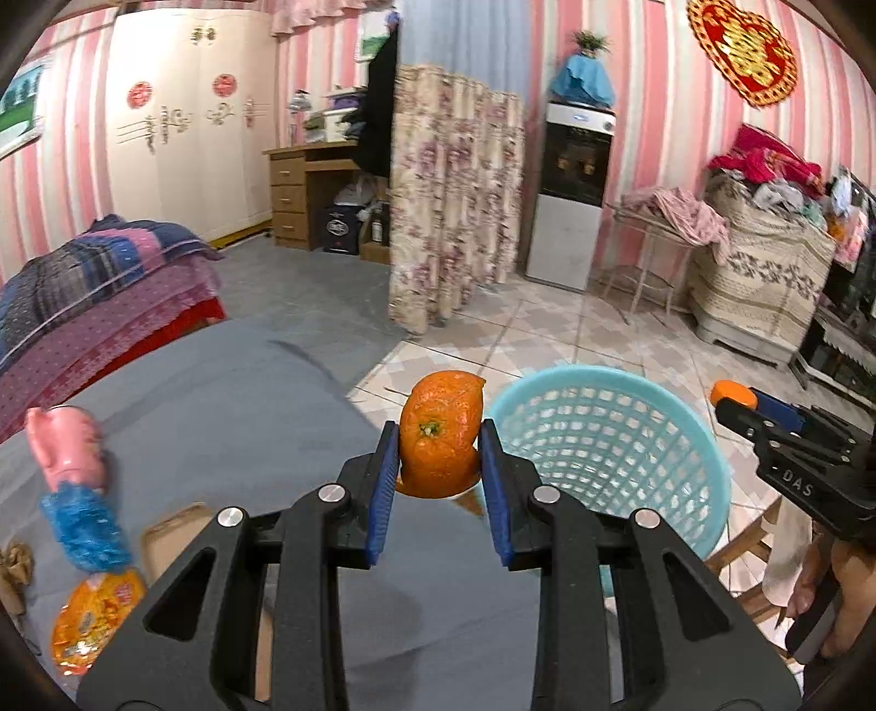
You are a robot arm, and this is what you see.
<question>left or right: which way must the turquoise basket located at (608,438) shift to be centred horizontally in the frame?</question>
<answer>left</answer>
<question>Is the orange peel narrow enough to fit between gripper fingers opened all the way to 40 millimeters? Write 1 for yes and 0 for no.</question>
<answer>1</answer>
<question>Horizontally in the image, is the orange peel on the left or the right of the turquoise basket located at (608,438)?</question>
<answer>left</answer>
<question>Would getting the orange peel to the turquoise basket located at (608,438) involve moving it closer to the camera or farther from the camera?</question>
<answer>farther</answer>
